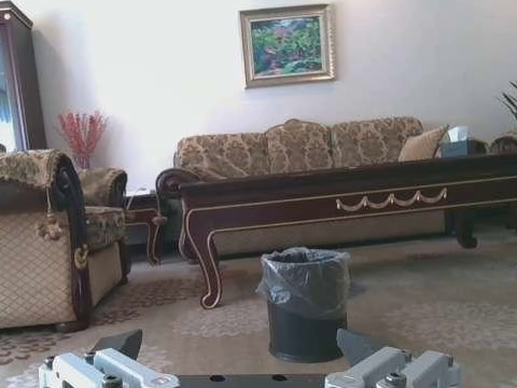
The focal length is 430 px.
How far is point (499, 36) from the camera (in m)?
3.681
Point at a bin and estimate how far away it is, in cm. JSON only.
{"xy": [304, 305], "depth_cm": 107.6}
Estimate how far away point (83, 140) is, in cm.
357.3
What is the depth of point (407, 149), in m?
3.283
